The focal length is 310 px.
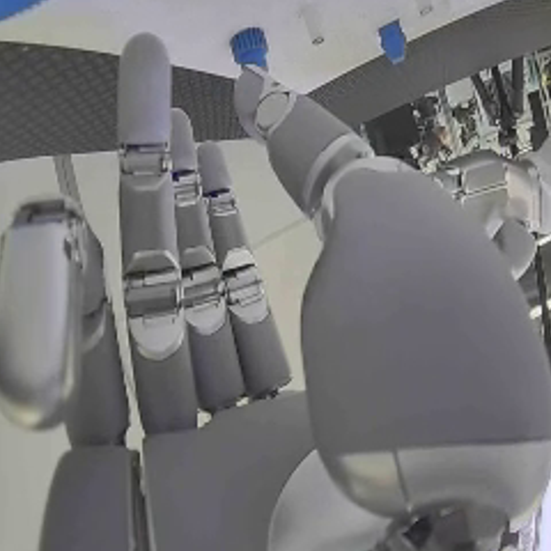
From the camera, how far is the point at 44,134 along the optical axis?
0.608 feet

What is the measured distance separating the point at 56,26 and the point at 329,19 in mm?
163

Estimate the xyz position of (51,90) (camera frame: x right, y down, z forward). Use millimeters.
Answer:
(-135, -81, 144)

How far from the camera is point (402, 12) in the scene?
188 millimetres

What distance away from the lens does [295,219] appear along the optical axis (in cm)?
143.3

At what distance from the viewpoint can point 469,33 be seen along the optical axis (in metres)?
0.269

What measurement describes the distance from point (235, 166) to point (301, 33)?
3.938 ft

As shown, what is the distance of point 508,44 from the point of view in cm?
34.3

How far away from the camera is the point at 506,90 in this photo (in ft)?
1.953

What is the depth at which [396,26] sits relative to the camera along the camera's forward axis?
0.651ft

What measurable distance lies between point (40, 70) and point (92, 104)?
0.194 feet

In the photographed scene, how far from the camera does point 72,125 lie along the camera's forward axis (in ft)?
0.633

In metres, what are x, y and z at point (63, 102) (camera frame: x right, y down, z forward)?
(-0.139, -0.083, 0.161)

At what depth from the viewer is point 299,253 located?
4.708ft

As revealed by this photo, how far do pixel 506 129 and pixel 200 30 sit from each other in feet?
2.546

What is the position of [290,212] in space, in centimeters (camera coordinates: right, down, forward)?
(6.8, -23.3, 142.5)
